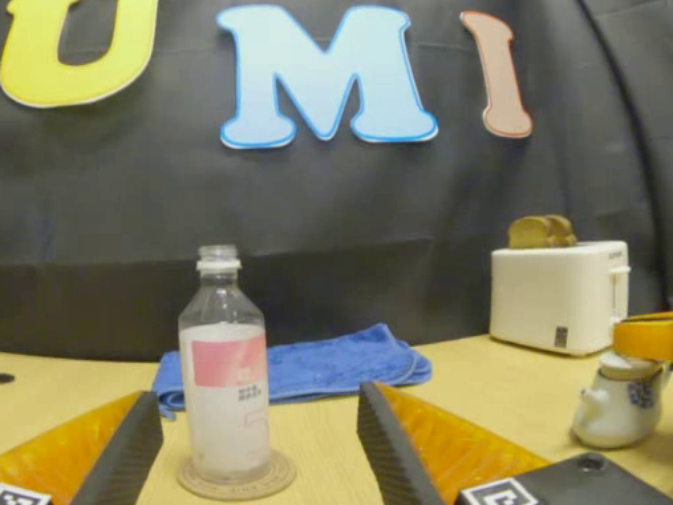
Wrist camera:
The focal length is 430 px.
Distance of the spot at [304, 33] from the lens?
677 mm
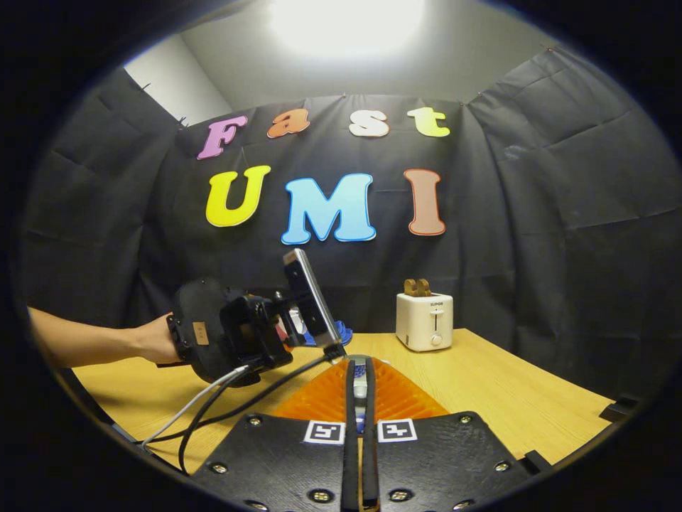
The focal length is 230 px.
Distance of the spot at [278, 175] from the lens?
891 mm
